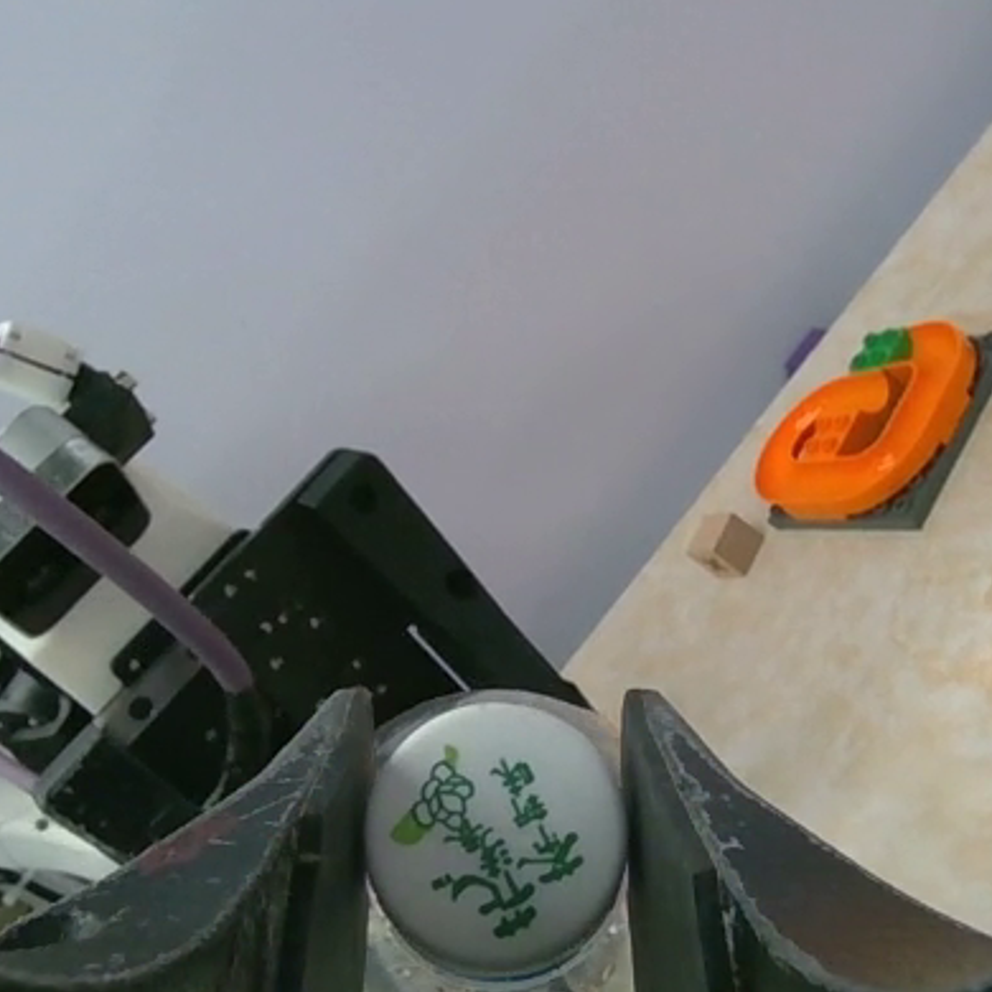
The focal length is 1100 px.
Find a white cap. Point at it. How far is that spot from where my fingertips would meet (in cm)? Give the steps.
Where the fingertips would meet: pixel (507, 714), depth ≈ 14.9 cm
White cap: pixel (494, 815), depth ≈ 12.5 cm
Forward = object depth - fingertip depth = 12.5 - 14.9 = -2.4 cm
Right of the fingertips ≈ -0.1 cm
Down from the fingertips ≈ 0.8 cm
Total distance = √(forward² + right² + down²) = √((-2.4)² + (-0.1)² + 0.8²) = 2.5 cm
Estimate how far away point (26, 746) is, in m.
0.415
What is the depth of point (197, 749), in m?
0.267
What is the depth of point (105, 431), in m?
0.254
